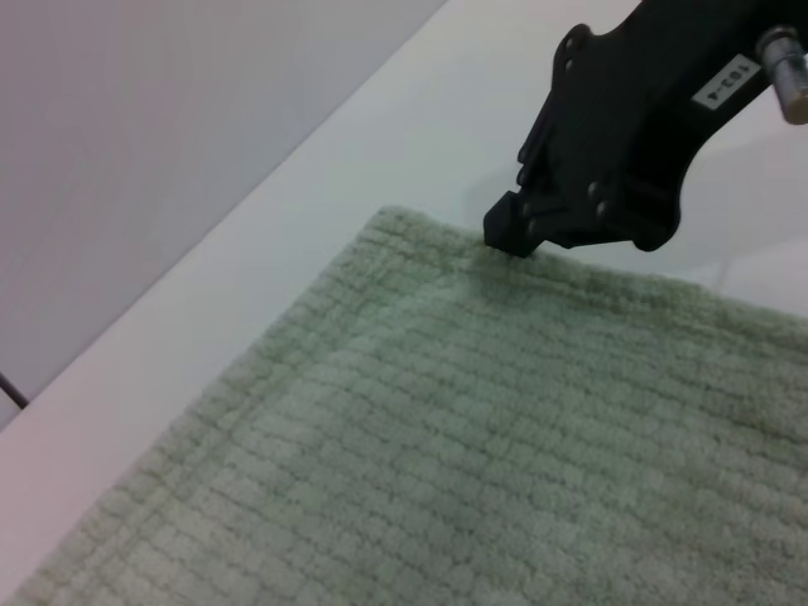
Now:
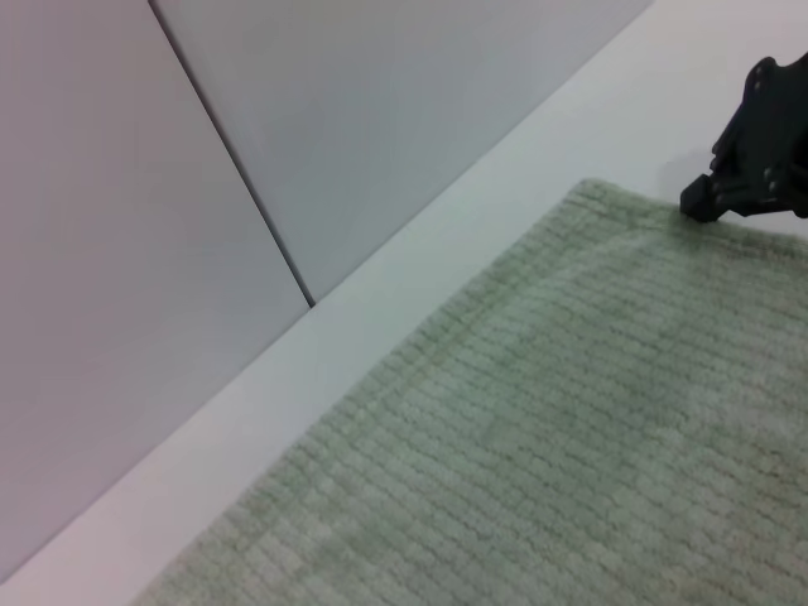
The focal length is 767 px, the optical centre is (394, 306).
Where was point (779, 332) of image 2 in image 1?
[646, 419]
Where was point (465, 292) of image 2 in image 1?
[225, 381]
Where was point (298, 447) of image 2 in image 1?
out of view
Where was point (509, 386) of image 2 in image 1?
[283, 531]
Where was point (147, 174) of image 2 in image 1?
out of view
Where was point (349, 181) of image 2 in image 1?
[53, 227]
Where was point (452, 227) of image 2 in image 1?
[220, 278]
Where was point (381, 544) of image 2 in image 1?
out of view
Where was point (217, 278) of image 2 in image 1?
out of view
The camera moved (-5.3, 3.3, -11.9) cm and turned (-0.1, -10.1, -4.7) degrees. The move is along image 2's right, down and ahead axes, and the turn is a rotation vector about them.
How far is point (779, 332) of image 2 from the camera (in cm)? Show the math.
Match in image 1: (646, 419)
Lens distortion: small
Corrected for the turn = (646, 419) rotated by (0.1, 10.1, 4.7) degrees = (795, 454)
Shift in y = 454 - 332 = 122 px
Pixels from centre = 454 - 306 = 148 px
Depth = (focal length × move down - pixels from centre × move ahead) / shift = (767 × 3.3 - 148 × (-11.9)) / 122 = (2531.1 - (-1761.2)) / 122 = 4292.3 / 122 = 35.2 cm
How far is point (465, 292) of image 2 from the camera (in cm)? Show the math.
Match in image 1: (225, 381)
Lens distortion: small
Corrected for the turn = (225, 381) rotated by (0.1, 10.1, 4.7) degrees = (357, 370)
Shift in x = 357 - 465 = -108 px
Pixels from centre = 357 - 394 = -37 px
Depth = (focal length × move right - pixels from centre × move ahead) / shift = (767 × (-5.3) - (-37) × (-11.9)) / (-108) = (-4065.1 - 440.3) / (-108) = -4505.4 / (-108) = 41.7 cm
